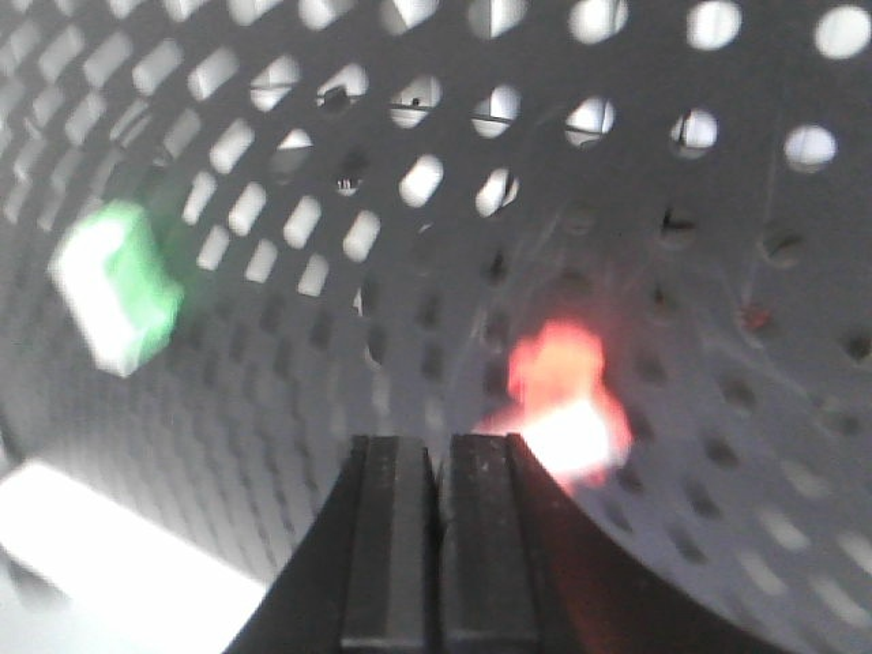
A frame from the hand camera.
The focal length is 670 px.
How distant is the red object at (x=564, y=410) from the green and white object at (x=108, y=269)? 0.132 m
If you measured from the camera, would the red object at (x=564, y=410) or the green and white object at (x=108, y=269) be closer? The red object
